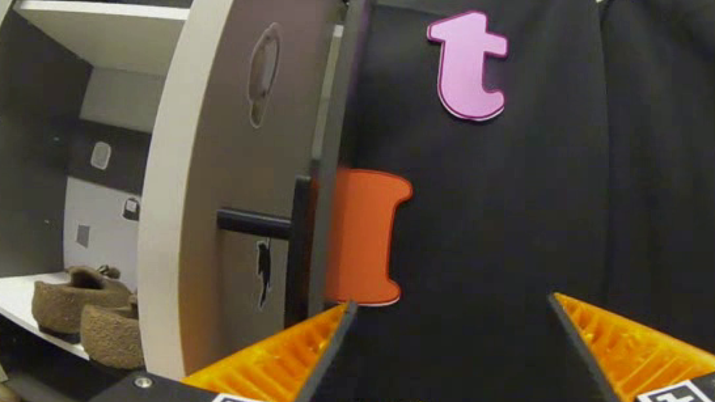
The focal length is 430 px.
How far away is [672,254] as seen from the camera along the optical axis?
61.9 cm

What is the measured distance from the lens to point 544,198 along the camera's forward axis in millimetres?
786

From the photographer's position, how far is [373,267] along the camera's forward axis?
2.839 feet

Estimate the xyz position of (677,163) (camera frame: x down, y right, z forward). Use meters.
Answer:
(-0.047, 0.595, 0.624)

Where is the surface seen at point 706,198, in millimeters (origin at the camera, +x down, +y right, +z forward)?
(36, 595, 552)

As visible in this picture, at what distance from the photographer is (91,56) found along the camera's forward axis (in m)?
0.590

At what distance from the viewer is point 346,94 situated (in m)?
0.380

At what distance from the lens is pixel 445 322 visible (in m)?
0.792

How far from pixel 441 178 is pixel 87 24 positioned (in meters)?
0.688

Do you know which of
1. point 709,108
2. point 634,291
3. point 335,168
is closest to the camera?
point 335,168

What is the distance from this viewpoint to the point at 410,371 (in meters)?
0.792

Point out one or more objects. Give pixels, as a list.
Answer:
- black handle (256, 223)

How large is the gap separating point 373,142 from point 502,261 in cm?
37.0

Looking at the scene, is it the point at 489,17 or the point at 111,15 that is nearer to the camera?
the point at 111,15

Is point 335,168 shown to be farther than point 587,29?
No

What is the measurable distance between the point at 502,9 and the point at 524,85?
21.6 cm

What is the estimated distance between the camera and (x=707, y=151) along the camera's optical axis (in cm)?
55.0

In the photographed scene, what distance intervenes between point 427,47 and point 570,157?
408mm
